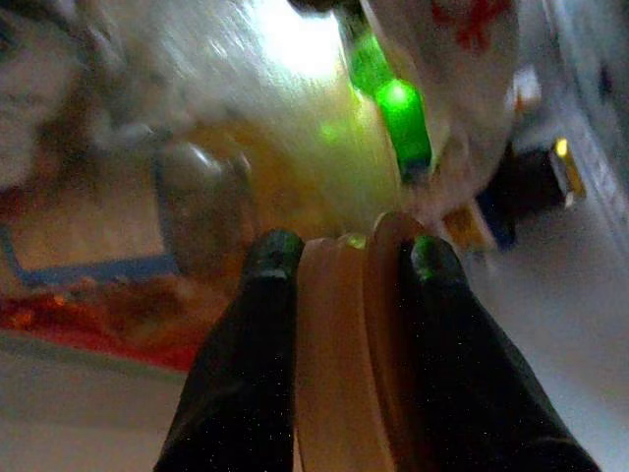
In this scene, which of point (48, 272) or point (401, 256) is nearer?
point (401, 256)

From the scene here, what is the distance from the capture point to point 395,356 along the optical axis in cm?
7.4

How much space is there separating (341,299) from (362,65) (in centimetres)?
31.7

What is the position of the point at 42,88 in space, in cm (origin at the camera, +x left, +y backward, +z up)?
(9.9, -14.4, 5.3)

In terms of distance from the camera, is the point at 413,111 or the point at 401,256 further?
the point at 413,111

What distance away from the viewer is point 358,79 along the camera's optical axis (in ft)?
1.198

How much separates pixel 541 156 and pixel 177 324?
401 mm

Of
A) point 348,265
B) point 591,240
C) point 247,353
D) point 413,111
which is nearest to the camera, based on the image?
point 247,353

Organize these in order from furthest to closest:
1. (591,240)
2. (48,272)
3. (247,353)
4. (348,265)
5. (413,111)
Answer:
(591,240) → (413,111) → (48,272) → (348,265) → (247,353)

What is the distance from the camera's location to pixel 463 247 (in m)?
0.447

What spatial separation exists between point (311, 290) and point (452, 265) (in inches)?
1.19

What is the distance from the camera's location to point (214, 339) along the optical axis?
6.6cm

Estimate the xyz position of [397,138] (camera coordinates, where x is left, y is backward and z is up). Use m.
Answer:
(-0.070, -0.349, 0.085)

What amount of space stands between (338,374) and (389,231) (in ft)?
0.124

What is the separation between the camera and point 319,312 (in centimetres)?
8.3

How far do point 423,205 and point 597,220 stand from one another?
0.218 meters

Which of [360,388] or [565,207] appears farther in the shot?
[565,207]

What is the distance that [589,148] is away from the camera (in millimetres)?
473

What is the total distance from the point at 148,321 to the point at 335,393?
23.8 centimetres

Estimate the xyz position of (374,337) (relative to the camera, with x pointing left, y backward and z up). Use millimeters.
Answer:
(-11, -74, -19)

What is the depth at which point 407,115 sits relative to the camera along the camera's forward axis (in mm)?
343

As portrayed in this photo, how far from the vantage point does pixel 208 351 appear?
65 mm

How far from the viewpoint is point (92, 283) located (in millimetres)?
241
